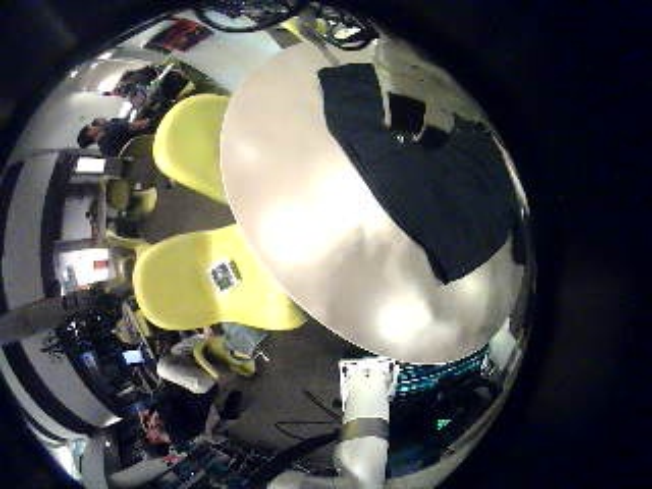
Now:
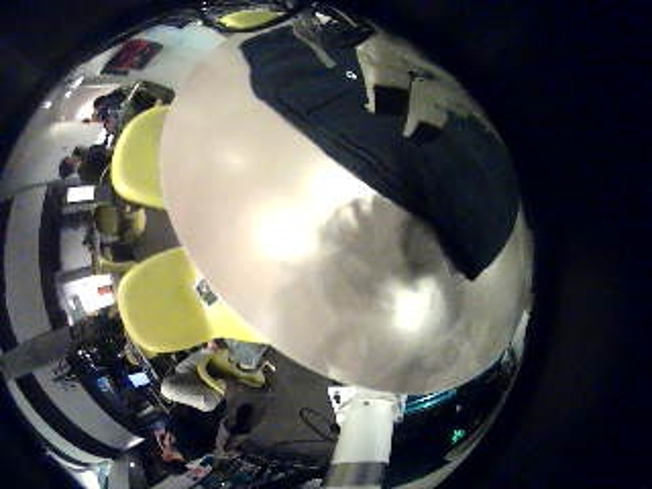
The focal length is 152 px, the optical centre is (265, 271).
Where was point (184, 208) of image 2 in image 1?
[248, 201]
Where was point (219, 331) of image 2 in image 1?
[229, 315]
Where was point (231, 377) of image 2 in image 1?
[224, 364]
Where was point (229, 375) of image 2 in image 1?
[223, 362]
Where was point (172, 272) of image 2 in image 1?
[189, 253]
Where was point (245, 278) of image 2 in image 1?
[301, 264]
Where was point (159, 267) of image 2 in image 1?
[180, 248]
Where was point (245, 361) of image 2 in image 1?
[240, 349]
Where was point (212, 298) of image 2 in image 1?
[226, 284]
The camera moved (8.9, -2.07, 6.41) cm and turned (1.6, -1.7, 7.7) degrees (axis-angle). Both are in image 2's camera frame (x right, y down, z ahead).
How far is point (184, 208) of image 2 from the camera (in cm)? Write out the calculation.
Same point in image 1: (248, 201)
Lens distortion: too large to triangulate
Depth ~ 21.7 cm
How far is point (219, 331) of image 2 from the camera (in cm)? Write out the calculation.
Same point in image 1: (229, 315)
Lens distortion: small
With the camera's turn undone = (229, 315) rotated by (-1.6, 1.7, -7.7) degrees = (240, 324)
Disparity in x = 240 - 219 = 21 px
Pixels from centre = 240 - 265 = -25 px
Depth = (focal length * move right - pixels from centre * move ahead) / disparity = (152 * 8.9 - (-25) * 6.41) / 21 = (1352.8 - (-160.25)) / 21 = 1513.05 / 21 = 72.0 cm
